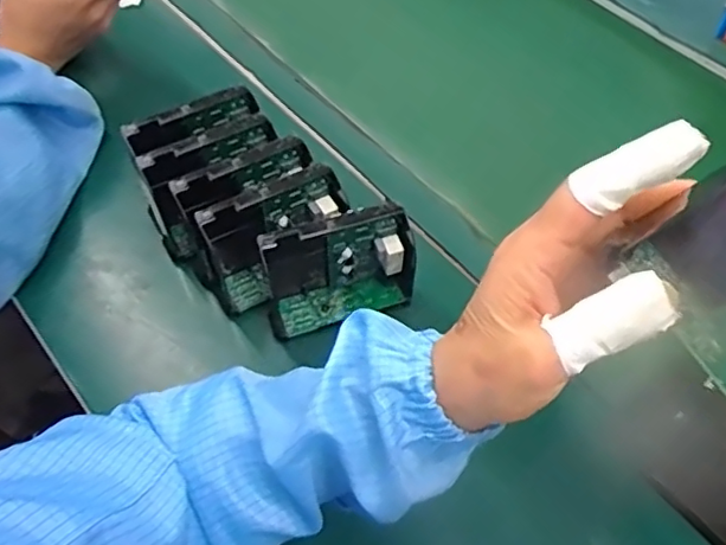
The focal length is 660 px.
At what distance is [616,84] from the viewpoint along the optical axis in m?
1.412

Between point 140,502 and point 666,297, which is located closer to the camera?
point 666,297

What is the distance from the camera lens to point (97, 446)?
33.6 centimetres

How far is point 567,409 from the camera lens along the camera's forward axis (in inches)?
16.97

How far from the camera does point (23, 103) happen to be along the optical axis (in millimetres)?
549

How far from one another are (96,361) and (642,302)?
1.345 ft

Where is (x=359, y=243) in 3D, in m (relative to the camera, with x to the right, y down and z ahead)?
(-0.002, -0.022, 0.497)

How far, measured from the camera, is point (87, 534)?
27.9 centimetres

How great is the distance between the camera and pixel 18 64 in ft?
1.808

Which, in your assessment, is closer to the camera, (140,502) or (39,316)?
(140,502)

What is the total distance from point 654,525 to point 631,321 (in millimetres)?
229

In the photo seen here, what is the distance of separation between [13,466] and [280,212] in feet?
0.839

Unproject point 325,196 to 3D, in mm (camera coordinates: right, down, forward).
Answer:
(-29, -60, 520)

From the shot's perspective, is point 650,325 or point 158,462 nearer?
point 650,325

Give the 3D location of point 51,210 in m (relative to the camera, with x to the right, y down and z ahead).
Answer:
(-0.257, -0.051, 0.559)

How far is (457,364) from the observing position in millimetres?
283

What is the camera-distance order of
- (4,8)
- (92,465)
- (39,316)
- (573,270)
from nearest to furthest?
(573,270) → (92,465) → (39,316) → (4,8)

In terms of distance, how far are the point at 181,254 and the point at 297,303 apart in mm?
115

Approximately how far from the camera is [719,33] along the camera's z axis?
2.539 feet

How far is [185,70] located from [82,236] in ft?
1.175

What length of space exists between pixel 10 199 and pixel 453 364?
0.399 m

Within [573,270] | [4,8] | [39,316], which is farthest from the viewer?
[4,8]

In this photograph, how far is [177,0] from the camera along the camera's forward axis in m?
0.794
